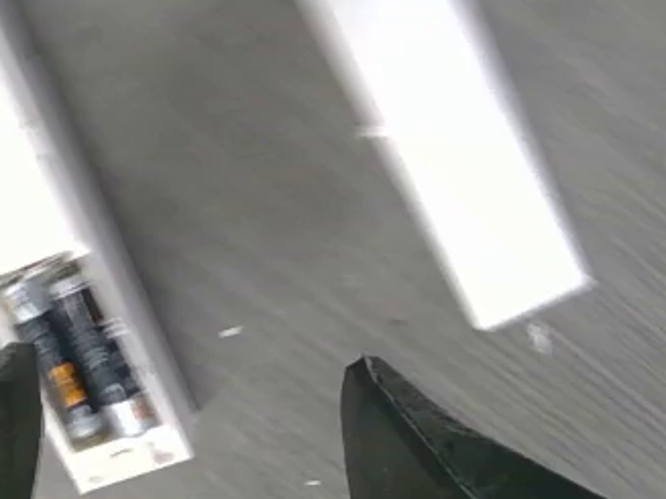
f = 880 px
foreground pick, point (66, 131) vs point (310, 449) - point (66, 131)
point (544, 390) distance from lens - 23.3 centimeters
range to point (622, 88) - 20.8 centimeters
